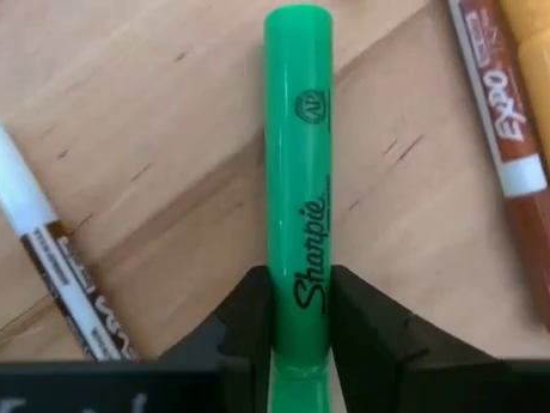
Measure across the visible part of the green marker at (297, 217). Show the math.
Real size ~ 1.5 cm
Edge pixels: (267, 217), (330, 217)
Size in the image = 330 - 267 = 63 px
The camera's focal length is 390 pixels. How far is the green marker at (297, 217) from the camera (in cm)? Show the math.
Depth = focal length * real size / size in the image = 390 * 1.5 / 63 = 9.3 cm
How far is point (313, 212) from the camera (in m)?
0.09
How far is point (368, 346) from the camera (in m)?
0.07
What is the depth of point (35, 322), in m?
0.10
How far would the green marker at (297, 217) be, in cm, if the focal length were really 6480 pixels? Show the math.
Depth = focal length * real size / size in the image = 6480 * 1.5 / 63 = 154.3 cm
